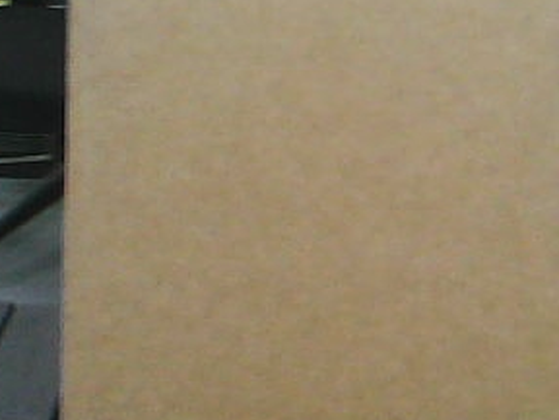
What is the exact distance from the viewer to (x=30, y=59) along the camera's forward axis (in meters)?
1.776

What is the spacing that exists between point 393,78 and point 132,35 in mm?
23

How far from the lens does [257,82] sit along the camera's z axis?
8.3cm

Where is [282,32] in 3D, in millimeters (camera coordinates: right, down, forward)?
(0, -16, 83)

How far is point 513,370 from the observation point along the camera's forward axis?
3.31 inches

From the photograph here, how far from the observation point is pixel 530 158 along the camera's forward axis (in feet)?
0.273

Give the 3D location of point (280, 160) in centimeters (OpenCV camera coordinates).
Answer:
(0.0, -0.4, 8.4)

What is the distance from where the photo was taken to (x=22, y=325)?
101 mm

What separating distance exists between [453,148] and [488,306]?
0.55 inches

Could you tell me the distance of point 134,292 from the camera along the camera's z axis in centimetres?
8.5

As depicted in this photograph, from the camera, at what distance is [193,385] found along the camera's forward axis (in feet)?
0.279

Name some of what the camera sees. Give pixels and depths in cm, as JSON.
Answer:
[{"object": "plain tan cardboard box", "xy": [323, 135], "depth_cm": 8.3}]

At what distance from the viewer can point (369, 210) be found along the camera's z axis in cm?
8.4

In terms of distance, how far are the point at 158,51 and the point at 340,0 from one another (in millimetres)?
17
